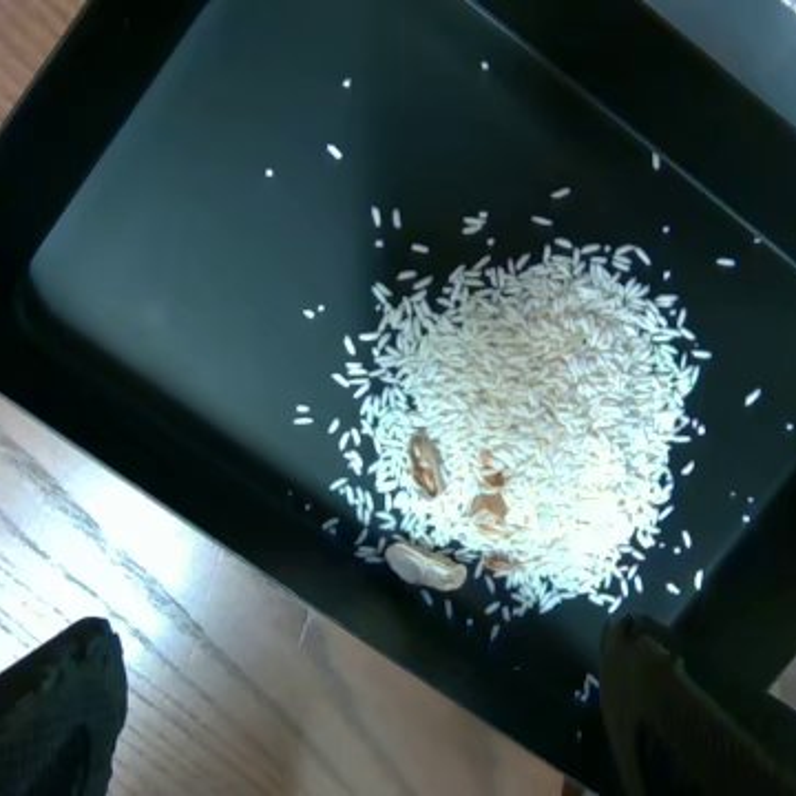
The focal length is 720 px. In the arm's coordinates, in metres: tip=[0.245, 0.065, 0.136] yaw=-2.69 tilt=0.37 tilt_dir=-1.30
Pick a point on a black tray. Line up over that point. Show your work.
Black tray: pixel (127, 264)
Going straight down, the gripper lands at: (322, 460)
Error right in the image ≈ -0.063 m
Error up in the image ≈ 0.063 m
Image right, in the arm's axes = (cos(yaw), sin(yaw)) = (cos(-2.69), sin(-2.69)) = (-0.900, -0.436)
Image up, in the arm's axes = (-sin(yaw), cos(yaw)) = (0.436, -0.900)
Move = error right × image right + error up × image up = -0.063 × (-0.900, -0.436) + 0.063 × (0.436, -0.900) = (0.084, -0.029) m
Target = tip + move = (0.245, 0.065) + (0.084, -0.029) = (0.329, 0.036) m
Length of the move = √(0.084² + (-0.029)²) = 0.089 m
Already lined up (within 0.02 m)? 0.089 ≥ 0.02, so no
